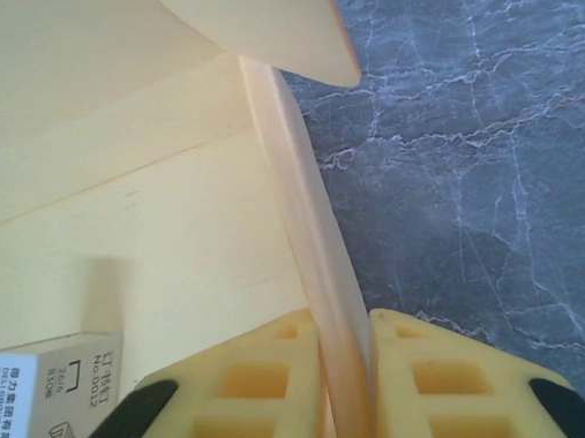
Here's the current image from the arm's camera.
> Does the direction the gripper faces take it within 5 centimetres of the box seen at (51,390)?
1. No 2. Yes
1
